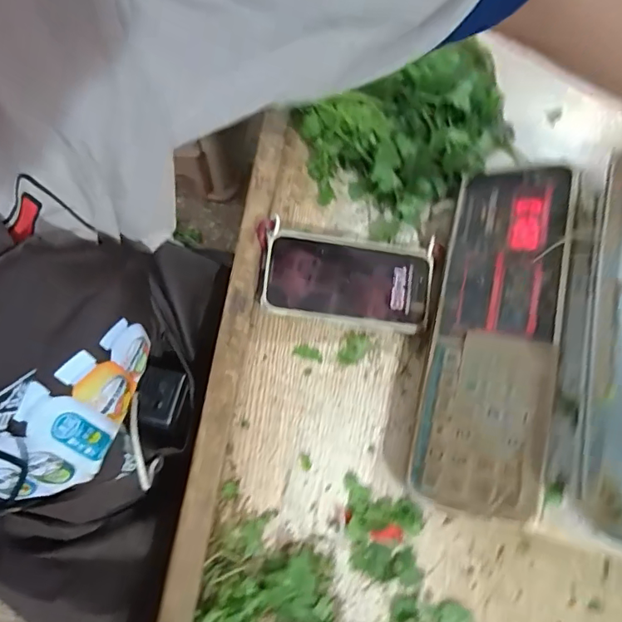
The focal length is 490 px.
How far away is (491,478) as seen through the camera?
0.400m

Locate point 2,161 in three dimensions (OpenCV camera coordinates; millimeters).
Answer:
(-124, -59, 188)

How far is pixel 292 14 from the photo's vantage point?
0.223m

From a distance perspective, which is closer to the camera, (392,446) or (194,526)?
(194,526)

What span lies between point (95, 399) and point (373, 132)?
39.2 centimetres

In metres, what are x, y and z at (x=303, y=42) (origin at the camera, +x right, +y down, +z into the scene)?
(-0.005, -0.126, 0.242)

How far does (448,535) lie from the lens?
0.456 m

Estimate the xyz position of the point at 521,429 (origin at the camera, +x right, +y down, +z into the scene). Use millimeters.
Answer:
(165, 95, 403)

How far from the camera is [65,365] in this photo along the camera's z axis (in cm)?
33.0

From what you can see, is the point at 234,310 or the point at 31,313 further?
the point at 234,310

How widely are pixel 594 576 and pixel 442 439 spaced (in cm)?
18.7

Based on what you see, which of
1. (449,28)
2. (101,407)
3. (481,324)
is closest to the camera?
(449,28)

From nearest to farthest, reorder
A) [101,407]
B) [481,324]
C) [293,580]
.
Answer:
[101,407], [293,580], [481,324]

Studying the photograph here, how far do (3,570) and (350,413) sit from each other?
14.19 inches

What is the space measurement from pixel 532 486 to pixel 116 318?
0.341 metres

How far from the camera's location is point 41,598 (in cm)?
42.6

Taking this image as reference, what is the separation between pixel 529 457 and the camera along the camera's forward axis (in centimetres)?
39.7

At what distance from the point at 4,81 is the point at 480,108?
512 mm

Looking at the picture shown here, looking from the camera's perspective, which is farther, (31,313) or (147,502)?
(147,502)

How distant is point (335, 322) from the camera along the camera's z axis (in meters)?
0.493

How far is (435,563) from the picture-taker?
44.6 centimetres

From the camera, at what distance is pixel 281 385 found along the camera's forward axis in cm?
48.3

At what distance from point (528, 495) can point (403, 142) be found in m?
0.362
